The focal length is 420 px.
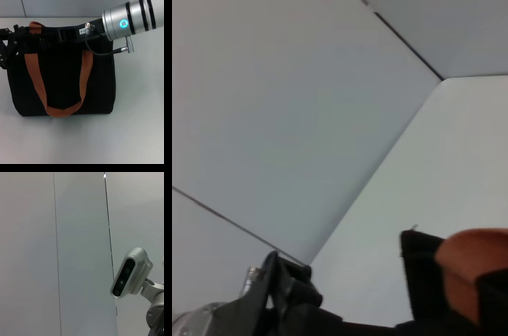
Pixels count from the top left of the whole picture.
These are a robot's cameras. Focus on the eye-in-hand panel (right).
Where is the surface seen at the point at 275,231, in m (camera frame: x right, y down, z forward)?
(-0.108, 0.106, 0.709)

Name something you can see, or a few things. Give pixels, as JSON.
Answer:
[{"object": "orange strap", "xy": [484, 256]}]

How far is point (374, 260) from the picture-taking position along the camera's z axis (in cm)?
57.1

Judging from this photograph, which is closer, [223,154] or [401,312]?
[401,312]

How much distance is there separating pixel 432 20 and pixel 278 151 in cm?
30.3

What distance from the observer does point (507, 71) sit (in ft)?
1.96

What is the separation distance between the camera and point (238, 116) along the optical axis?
25.52 inches

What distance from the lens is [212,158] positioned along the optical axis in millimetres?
648

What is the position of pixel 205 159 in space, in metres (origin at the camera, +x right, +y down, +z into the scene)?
(-0.203, -0.012, 0.644)

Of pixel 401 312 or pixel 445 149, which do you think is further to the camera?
pixel 445 149

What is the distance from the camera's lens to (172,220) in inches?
25.40

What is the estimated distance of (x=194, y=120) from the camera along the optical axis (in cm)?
62.6

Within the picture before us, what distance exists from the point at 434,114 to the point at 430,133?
4.0 centimetres

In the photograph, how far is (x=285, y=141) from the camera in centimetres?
68.3

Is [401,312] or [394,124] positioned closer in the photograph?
[401,312]

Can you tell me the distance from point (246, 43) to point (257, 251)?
0.33 metres

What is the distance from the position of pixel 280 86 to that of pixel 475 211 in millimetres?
352

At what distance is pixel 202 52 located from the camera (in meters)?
0.61
